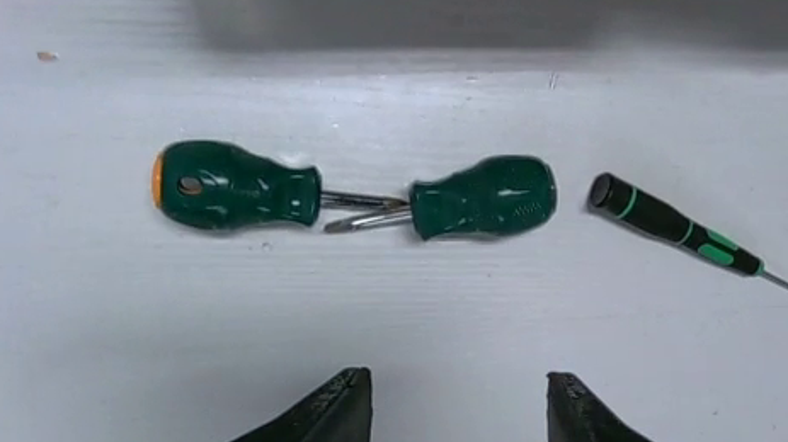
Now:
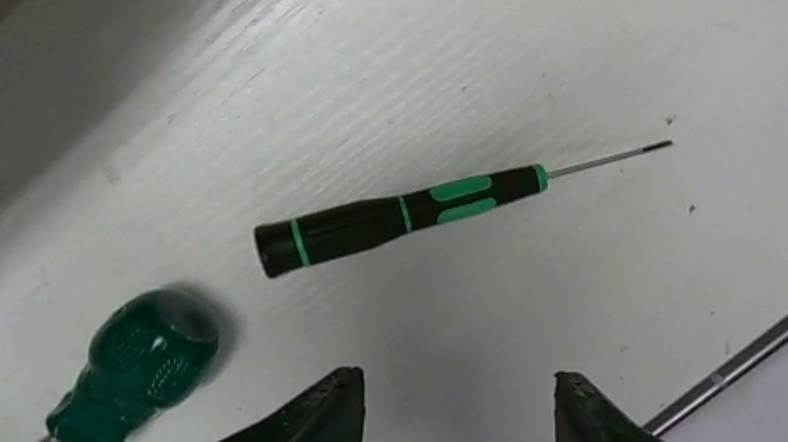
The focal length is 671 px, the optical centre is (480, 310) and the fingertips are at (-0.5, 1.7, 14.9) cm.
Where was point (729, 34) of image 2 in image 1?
out of view
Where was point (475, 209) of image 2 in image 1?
[718, 258]
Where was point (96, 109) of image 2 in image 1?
[571, 42]
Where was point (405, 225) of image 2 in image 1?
[682, 238]
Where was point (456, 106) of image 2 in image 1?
[743, 195]
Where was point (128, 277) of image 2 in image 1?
[507, 142]
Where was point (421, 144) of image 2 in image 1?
[713, 201]
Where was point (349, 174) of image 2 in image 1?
[666, 184]
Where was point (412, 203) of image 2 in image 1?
[695, 228]
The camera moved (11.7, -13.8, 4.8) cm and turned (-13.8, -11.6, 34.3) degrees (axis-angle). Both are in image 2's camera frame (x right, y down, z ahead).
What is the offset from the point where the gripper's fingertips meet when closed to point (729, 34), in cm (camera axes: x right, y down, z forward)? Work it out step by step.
Match in image 1: out of view, so can't triangulate
Estimated depth ~ 23.1 cm
Right of the camera ~ 8.7 cm
Down from the camera ~ -9.6 cm
Offset = (right, down, depth) - fingertips = (8.7, -9.6, 23.1) - (-0.5, 1.7, 14.9) = (9.2, -11.3, 8.2) cm
Between the fingers? no
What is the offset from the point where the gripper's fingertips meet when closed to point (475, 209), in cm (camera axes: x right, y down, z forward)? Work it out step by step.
Match in image 1: (718, 258)
Lens distortion: small
With the camera's turn undone = (718, 258) rotated by (13.8, 11.6, -34.3) degrees = (764, -110)
Shift in y = -110 - 209 = -319 px
Pixels from centre = -110 - 310 = -420 px
Depth = (focal length * move down - pixels from centre * move ahead) / shift = (671 * (-13.8) - (-420) * 4.8) / (-319) = (-9259.8 - (-2016)) / (-319) = -7243.8 / (-319) = 22.7 cm
Right of the camera = (x - centre x) * depth / focal length = (475 - 480) * 22.7 / 671 = -0.2 cm
Down from the camera = (y - centre y) * depth / focal length = (209 - 310) * 22.7 / 671 = -3.4 cm
Offset = (right, down, depth) - fingertips = (-0.2, -3.4, 22.7) - (-0.5, 1.7, 14.9) = (0.3, -5.1, 7.8) cm
Between the fingers? no
